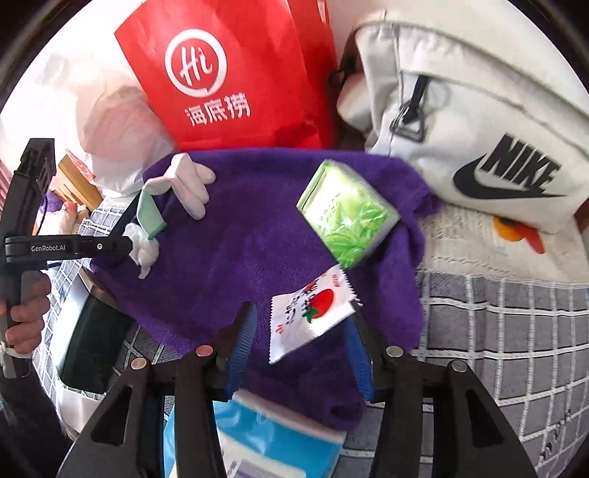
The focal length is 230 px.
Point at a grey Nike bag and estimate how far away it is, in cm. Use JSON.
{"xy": [459, 88], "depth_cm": 10.8}
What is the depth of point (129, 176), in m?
0.276
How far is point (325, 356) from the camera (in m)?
0.138
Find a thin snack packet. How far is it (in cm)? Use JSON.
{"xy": [289, 321], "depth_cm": 14.1}
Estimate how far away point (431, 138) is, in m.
0.150
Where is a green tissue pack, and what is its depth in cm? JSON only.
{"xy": [342, 208], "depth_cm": 15.6}
